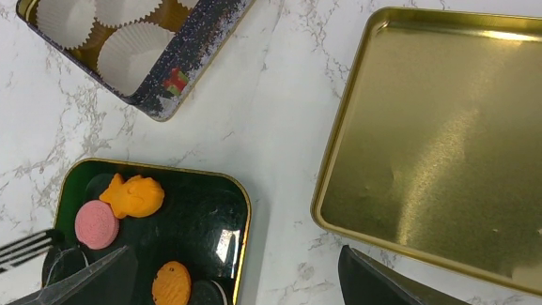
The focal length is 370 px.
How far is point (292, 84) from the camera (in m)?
0.301
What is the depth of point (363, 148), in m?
0.272
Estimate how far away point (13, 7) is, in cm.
41.4
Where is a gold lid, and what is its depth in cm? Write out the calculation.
Location: (439, 141)
Edges: (426, 261), (443, 12)
Span in pixels = √((443 − 426)² + (261 − 12)²) = 250 px
True span ≈ 17.9 cm
Distance from the camera = focal length × true span ÷ span in pixels = 370 × 17.9 ÷ 250 = 26.5 cm
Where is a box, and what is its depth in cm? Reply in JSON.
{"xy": [194, 49], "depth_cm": 29.5}
